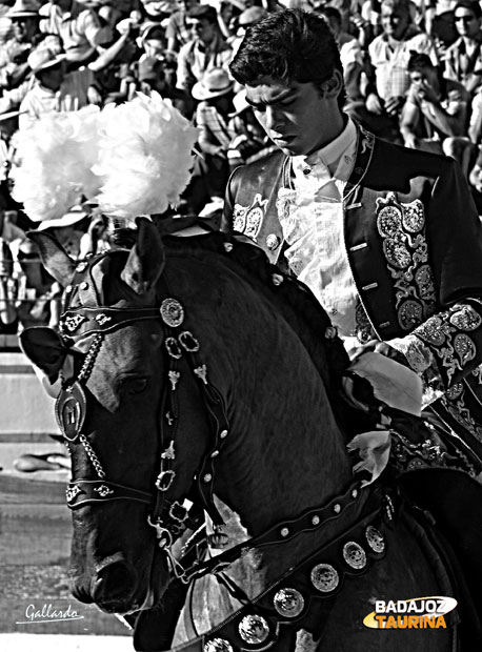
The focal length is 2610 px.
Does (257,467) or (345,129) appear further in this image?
(345,129)

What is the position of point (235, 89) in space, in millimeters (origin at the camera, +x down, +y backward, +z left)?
(-1694, -18687, 42)

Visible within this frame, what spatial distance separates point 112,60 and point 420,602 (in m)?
15.7

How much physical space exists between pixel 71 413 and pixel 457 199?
1.73 meters

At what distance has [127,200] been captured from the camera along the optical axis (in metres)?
4.46

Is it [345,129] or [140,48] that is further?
[140,48]

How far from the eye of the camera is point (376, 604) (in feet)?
14.9

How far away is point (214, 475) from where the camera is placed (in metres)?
4.25

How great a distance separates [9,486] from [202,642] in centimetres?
1491

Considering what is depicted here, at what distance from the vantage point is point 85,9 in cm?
2094

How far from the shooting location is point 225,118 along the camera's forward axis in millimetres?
18484

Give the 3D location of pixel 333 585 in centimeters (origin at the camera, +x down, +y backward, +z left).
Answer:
(45, -452, -16)

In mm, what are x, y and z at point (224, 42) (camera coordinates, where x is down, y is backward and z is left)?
(-2087, -19172, 120)

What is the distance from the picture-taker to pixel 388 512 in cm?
489

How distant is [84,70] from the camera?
2023cm

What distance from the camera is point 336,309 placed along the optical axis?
18.0 feet

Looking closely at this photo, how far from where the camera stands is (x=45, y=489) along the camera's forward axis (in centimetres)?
1923

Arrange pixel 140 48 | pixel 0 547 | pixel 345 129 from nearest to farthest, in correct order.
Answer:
pixel 345 129
pixel 0 547
pixel 140 48

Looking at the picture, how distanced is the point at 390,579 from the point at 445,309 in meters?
0.78

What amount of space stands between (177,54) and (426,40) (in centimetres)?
277

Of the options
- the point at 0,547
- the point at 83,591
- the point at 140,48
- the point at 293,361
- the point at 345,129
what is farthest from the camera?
the point at 140,48

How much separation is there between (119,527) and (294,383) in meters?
0.72

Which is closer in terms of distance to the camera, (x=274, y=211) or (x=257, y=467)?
(x=257, y=467)
